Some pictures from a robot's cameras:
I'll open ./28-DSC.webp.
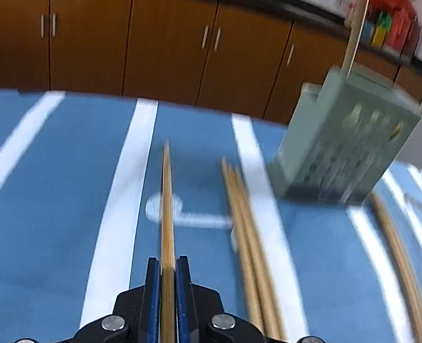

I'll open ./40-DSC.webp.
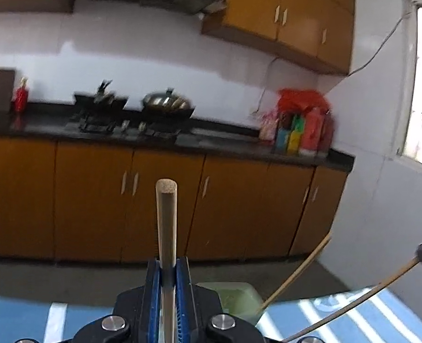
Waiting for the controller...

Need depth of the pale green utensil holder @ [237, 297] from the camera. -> 378 mm or so.
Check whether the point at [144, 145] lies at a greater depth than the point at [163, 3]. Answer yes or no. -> No
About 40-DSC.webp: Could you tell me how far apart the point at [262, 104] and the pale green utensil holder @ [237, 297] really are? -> About 1998 mm.
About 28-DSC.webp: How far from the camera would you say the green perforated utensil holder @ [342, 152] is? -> Approximately 263 mm.
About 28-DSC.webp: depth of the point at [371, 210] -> Roughly 330 mm.
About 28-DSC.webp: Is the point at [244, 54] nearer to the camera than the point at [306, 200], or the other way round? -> The nearer one is the point at [306, 200].
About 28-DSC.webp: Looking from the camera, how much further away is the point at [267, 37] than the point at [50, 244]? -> Close to 1104 mm.
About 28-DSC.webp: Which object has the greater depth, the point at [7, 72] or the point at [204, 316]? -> The point at [7, 72] is further away.
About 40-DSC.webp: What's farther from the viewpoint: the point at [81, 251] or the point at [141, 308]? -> The point at [81, 251] is the more distant one.
